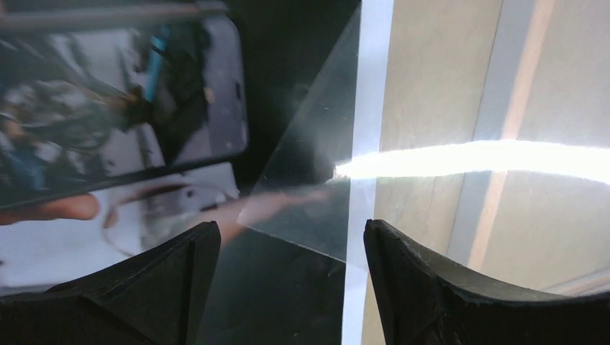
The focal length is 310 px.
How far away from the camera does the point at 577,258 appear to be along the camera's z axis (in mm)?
332

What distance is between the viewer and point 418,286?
0.089 meters

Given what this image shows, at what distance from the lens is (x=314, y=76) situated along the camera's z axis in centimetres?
15.4

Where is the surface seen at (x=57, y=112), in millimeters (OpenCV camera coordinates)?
(-102, -26, 124)

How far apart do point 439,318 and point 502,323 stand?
2.6 cm

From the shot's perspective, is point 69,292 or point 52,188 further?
point 52,188

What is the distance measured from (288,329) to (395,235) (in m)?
0.138

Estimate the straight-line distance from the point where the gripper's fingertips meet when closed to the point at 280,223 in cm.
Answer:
3.5

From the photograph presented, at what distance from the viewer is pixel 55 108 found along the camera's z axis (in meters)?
0.123

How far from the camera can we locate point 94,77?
4.86 inches

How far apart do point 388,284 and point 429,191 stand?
0.363 ft

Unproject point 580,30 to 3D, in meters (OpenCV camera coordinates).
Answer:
(0.183, -0.098, 0.206)

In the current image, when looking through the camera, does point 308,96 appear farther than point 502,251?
No

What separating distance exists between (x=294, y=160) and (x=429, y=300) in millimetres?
105

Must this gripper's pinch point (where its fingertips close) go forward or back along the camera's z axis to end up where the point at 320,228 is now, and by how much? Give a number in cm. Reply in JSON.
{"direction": "forward", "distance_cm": 4.5}

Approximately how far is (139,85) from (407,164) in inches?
6.09

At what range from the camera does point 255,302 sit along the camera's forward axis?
0.649 ft

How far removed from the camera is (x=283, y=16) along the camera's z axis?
0.453ft

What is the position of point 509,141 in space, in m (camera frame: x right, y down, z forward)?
(0.146, -0.025, 0.224)

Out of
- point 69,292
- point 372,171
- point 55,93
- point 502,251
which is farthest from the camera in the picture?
point 502,251

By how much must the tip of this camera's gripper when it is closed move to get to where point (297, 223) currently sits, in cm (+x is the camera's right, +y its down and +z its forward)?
(0.0, 0.4, 3.8)

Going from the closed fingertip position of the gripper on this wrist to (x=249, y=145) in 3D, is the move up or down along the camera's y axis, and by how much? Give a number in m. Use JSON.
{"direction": "up", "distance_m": 0.040}

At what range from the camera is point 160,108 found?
136 mm

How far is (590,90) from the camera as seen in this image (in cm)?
23.3

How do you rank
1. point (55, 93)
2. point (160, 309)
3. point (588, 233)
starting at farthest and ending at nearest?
point (588, 233) > point (55, 93) > point (160, 309)

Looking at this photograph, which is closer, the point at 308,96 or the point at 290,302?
the point at 308,96
